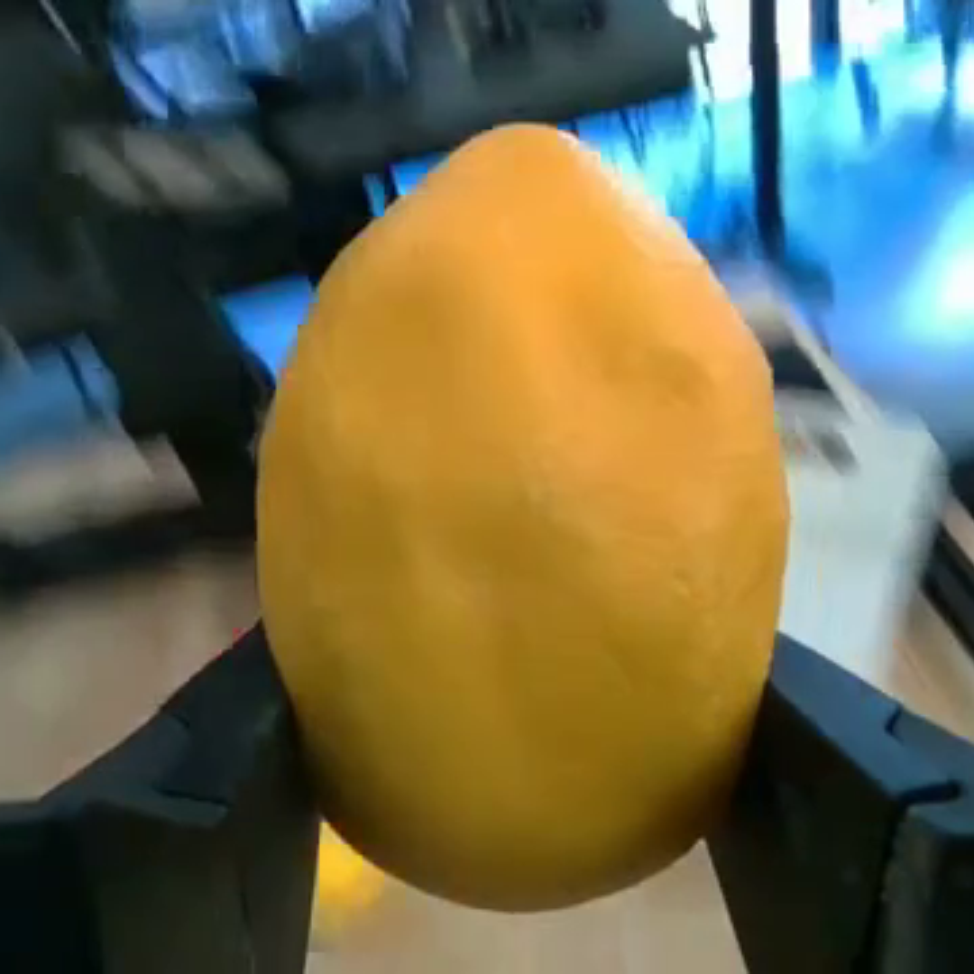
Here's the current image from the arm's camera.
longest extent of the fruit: 69 mm
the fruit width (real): 45 mm
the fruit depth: 66 mm
